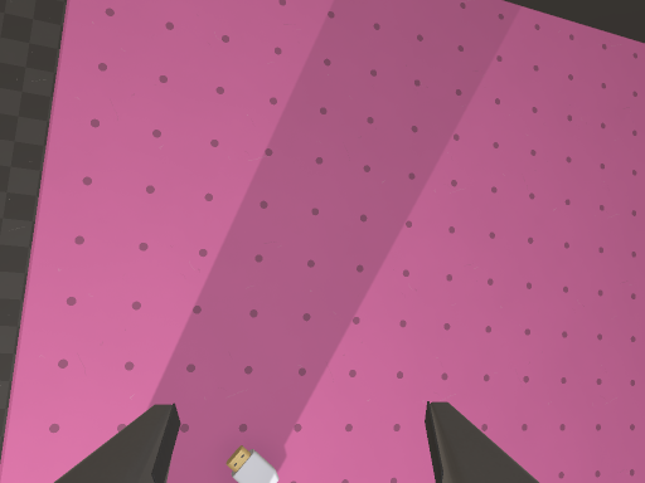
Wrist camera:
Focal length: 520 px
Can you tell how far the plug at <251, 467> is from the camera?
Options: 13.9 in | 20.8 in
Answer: 13.9 in
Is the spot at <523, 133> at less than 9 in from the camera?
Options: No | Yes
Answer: No
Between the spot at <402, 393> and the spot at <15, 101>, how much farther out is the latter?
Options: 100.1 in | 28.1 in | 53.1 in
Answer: 28.1 in
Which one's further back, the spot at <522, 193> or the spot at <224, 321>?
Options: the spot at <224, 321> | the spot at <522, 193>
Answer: the spot at <522, 193>
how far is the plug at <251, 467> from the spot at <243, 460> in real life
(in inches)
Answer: 0.3 in
